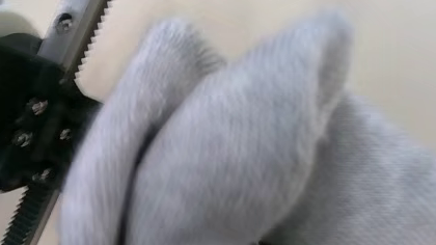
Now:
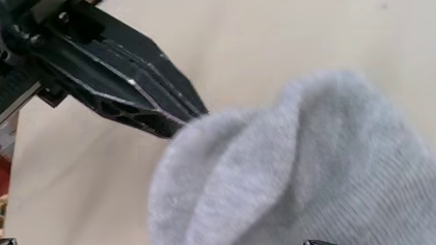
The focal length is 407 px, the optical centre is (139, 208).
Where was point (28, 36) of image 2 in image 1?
moved
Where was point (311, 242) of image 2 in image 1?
on the gripper
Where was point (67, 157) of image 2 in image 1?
hidden
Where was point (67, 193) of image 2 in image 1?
hidden
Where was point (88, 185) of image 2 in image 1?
hidden
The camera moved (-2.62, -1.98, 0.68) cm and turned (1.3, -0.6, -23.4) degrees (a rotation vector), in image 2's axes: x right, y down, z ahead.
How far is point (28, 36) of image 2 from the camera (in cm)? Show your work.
In image 1: it moved, so can't triangulate
Estimated depth ≈ 15.2 cm
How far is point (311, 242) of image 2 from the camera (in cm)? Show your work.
In image 1: it moves with the camera, so can't triangulate
Estimated depth ≈ 9.6 cm
